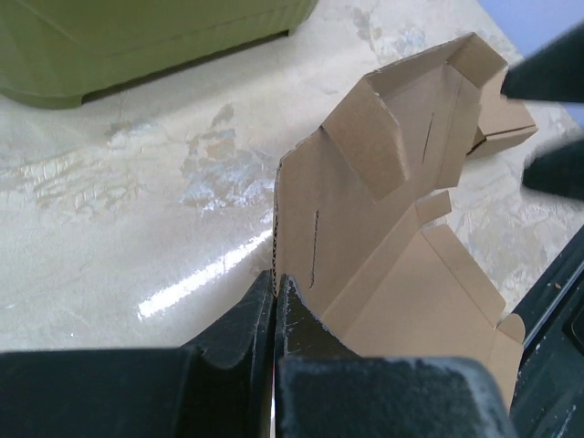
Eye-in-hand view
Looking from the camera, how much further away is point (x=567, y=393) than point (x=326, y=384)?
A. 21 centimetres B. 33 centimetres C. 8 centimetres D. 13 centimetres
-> B. 33 centimetres
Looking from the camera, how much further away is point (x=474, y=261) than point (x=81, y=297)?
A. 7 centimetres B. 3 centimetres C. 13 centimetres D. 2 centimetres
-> C. 13 centimetres
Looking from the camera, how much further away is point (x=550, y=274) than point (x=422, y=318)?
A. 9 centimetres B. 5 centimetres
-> A. 9 centimetres
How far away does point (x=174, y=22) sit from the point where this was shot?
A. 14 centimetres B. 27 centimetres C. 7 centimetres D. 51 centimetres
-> B. 27 centimetres
